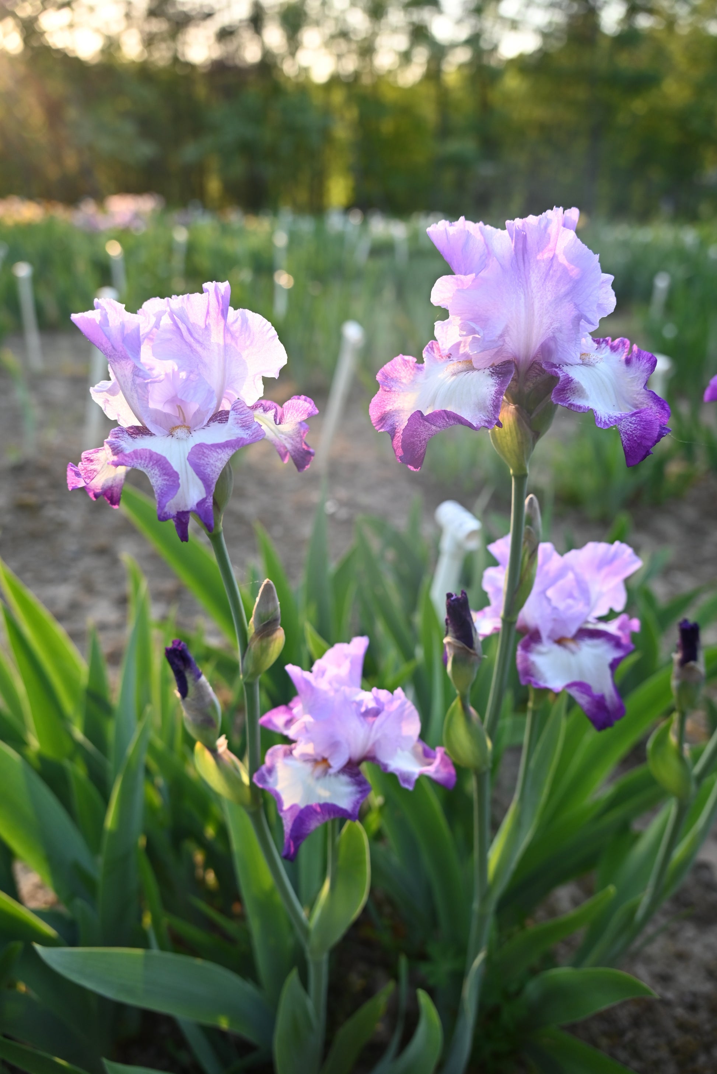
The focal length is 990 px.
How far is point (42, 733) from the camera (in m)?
0.840
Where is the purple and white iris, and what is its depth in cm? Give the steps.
Pixel: (518, 339)
Edges: (379, 372), (651, 354)
Apparent span = sqrt((651 - 379)^2 + (372 - 354)^2) = 273 px
Physical span ≈ 12.6 cm
Depth = focal length * physical span / apparent span = 990 * 12.6 / 273 = 45.7 cm
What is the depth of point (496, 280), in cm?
44.9
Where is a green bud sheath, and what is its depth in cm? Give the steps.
Pixel: (669, 762)
Edges: (659, 725), (682, 800)
Apparent span = sqrt((682 - 659)^2 + (800 - 725)^2) = 78 px
Physical span ≈ 4.9 cm
Depth = focal length * physical span / apparent span = 990 * 4.9 / 78 = 62.2 cm
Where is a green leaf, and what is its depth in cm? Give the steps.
Pixel: (167, 986)
Edges: (39, 950), (273, 1018)
Apparent span = sqrt((273 - 39)^2 + (1018 - 950)^2) = 244 px
Physical span ≈ 15.4 cm
Depth = focal length * physical span / apparent span = 990 * 15.4 / 244 = 62.5 cm
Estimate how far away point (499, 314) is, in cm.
45.5
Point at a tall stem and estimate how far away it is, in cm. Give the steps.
Pixel: (254, 743)
Edges: (219, 524), (303, 943)
Apparent span = sqrt((303 - 219)^2 + (943 - 524)^2) = 427 px
Physical span ≈ 23.1 cm
Depth = focal length * physical span / apparent span = 990 * 23.1 / 427 = 53.6 cm
